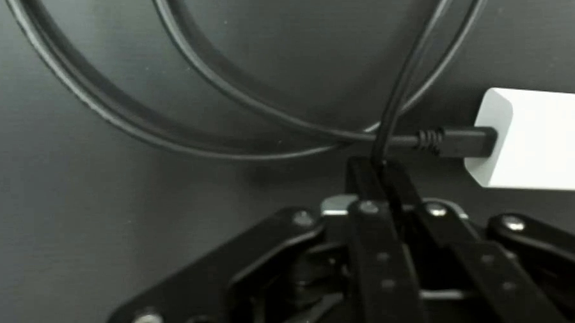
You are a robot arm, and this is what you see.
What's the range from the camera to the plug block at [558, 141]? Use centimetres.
Maybe 18.4 centimetres.
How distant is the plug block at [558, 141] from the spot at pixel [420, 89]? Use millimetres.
~58 millimetres
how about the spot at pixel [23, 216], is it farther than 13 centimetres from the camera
yes
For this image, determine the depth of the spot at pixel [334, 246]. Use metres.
That's 0.123 metres.
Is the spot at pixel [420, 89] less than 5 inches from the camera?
no
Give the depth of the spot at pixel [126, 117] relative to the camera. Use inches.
7.1 inches or so.
